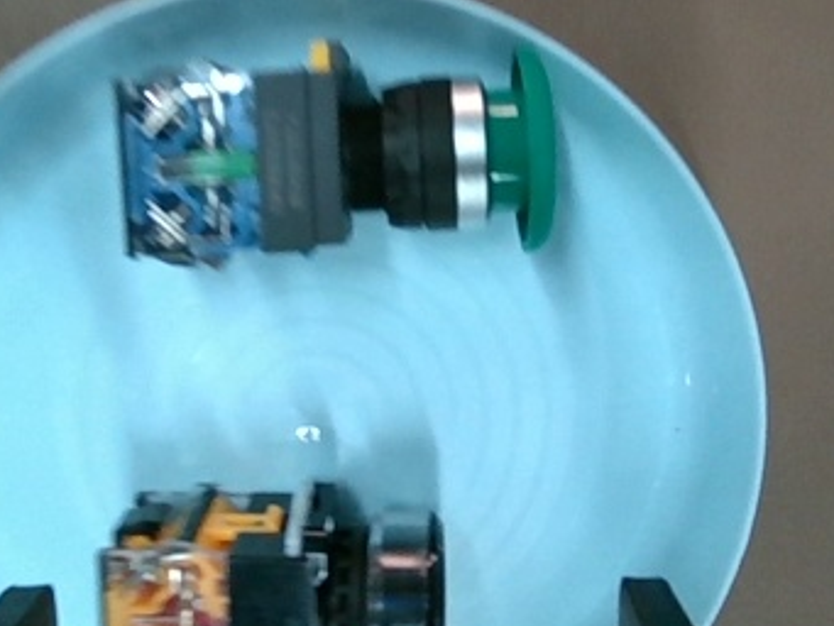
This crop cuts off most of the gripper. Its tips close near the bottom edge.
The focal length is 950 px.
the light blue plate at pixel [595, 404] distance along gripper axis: 0.047 meters.
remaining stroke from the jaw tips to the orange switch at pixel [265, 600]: 0.017 meters.
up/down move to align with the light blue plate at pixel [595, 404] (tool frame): 0.023 meters up.
